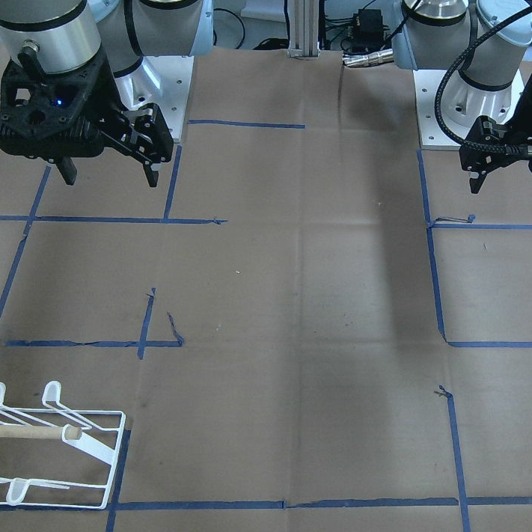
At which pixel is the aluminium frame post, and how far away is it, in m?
(304, 7), 1.087 m
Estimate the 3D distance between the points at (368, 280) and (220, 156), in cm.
40.0
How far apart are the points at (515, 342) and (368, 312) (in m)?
0.252
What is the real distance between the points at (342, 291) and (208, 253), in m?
0.251
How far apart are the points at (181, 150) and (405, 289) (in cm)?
52.8
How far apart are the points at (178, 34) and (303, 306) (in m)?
0.533
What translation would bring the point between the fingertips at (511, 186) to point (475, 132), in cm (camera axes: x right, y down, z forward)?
-6.3, -4.6, -7.5
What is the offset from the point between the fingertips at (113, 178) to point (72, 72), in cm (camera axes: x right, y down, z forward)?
3.4, -6.4, -15.6
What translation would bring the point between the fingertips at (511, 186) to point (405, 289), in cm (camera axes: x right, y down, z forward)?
-9.1, 13.6, 28.6
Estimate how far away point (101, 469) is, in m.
0.743
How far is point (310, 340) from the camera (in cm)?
85.9
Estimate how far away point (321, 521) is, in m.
0.722
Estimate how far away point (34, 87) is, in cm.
43.4
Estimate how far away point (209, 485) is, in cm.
74.2
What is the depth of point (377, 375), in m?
0.833
